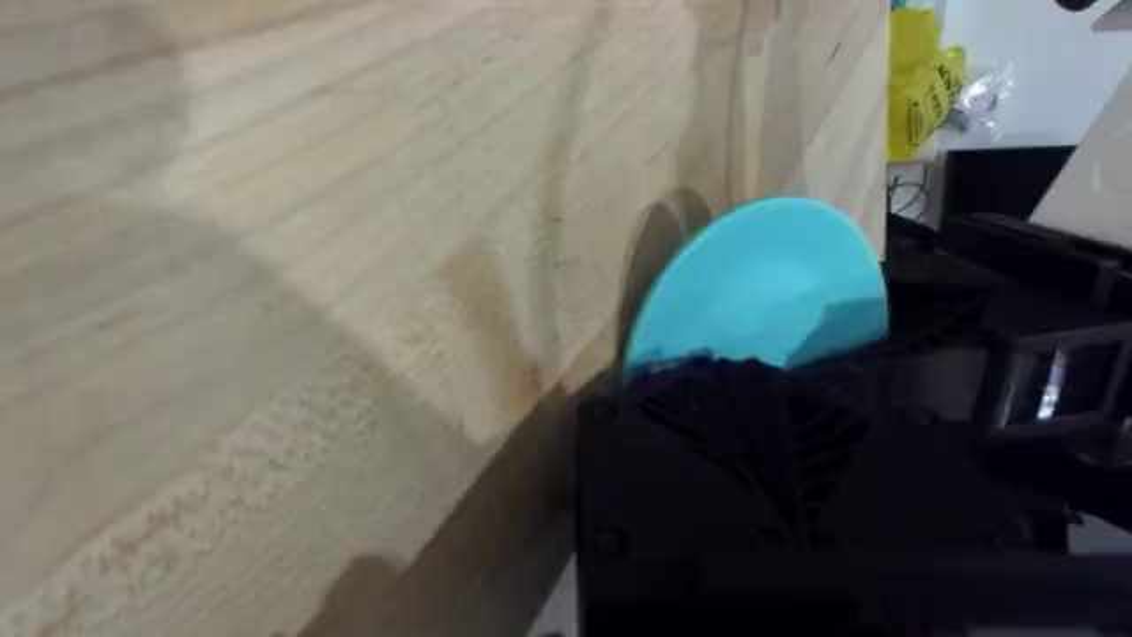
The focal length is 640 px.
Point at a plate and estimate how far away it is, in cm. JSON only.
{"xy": [757, 291], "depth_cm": 17.6}
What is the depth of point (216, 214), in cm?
8.5
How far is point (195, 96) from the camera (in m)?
0.081
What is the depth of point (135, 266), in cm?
7.7
